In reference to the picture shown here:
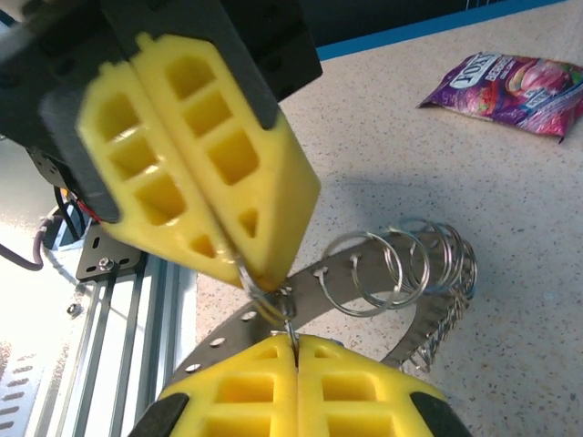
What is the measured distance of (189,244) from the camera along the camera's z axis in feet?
0.272

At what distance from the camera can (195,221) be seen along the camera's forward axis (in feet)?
0.272

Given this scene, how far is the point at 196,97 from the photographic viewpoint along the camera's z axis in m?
0.085

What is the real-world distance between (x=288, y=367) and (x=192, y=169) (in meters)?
0.049

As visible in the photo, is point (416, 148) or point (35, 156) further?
point (416, 148)

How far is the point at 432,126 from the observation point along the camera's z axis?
42.2cm

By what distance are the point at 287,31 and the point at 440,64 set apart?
0.463 m

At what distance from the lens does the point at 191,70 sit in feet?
0.290

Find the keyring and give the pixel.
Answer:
(329, 292)

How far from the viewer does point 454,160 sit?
1.243 ft

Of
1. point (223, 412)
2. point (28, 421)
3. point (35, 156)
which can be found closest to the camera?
point (223, 412)

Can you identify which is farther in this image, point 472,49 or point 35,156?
point 472,49

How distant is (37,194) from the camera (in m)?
0.477

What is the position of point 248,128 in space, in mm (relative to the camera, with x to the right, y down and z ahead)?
(-10, -22, 83)

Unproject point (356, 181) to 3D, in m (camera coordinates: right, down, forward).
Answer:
(0.069, -0.044, 0.384)

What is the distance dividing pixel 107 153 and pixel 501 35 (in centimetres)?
62.6

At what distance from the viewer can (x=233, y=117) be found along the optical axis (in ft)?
0.274

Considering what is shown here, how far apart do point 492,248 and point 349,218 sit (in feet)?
0.421
